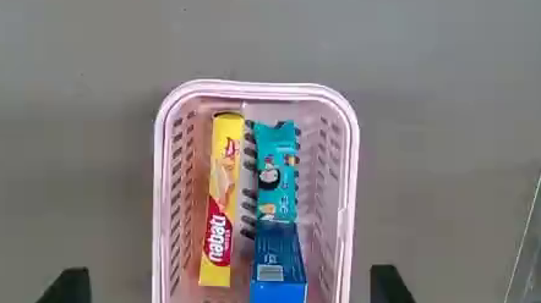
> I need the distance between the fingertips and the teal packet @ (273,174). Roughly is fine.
43 cm
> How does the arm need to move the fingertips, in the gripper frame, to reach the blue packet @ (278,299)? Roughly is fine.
right by 2 cm, down by 17 cm and forward by 28 cm
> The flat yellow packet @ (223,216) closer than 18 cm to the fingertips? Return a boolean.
false
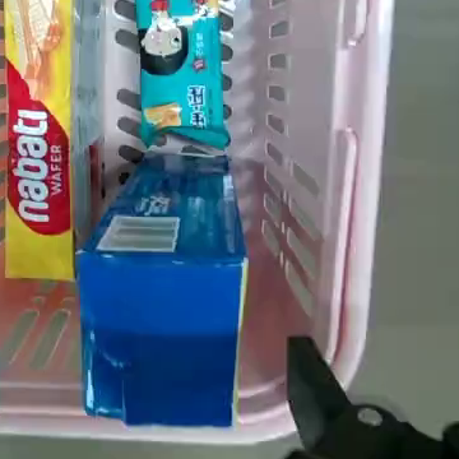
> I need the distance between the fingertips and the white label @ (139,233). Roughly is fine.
4 cm
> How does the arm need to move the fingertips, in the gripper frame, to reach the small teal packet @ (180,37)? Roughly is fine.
right by 1 cm, up by 11 cm and forward by 13 cm
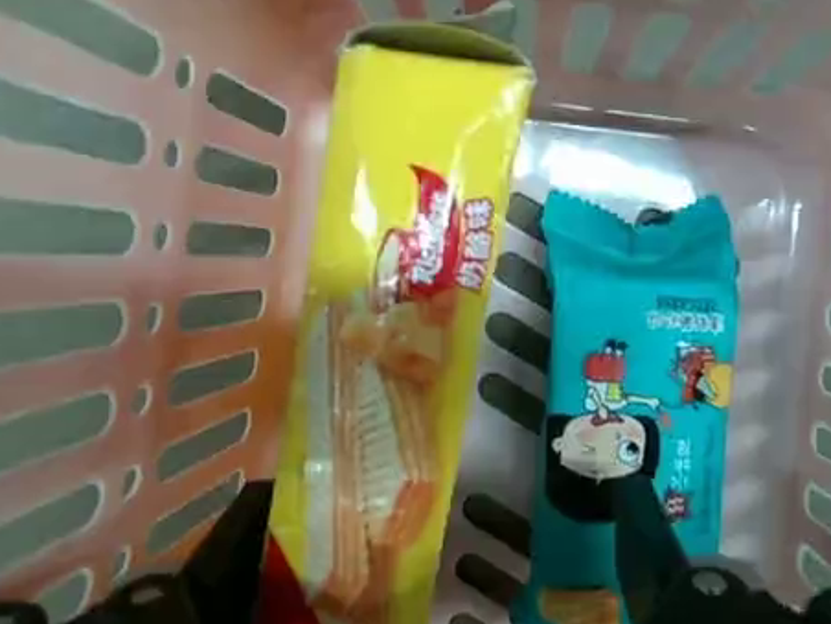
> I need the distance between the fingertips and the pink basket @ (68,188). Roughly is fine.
10 cm
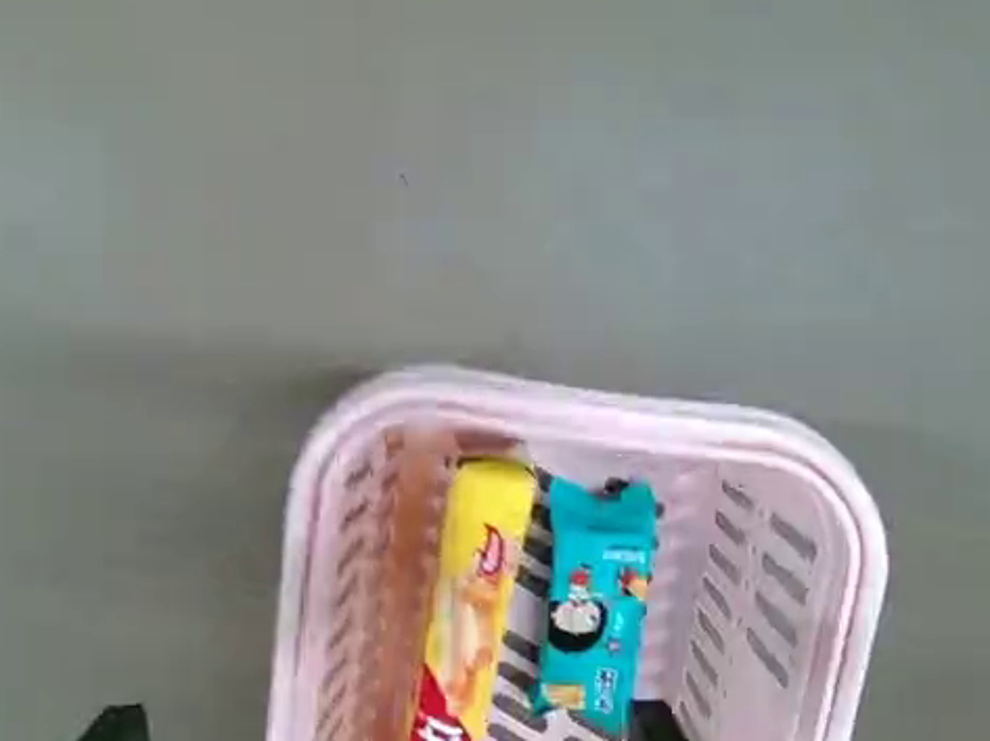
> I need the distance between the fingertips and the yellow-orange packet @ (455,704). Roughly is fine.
20 cm
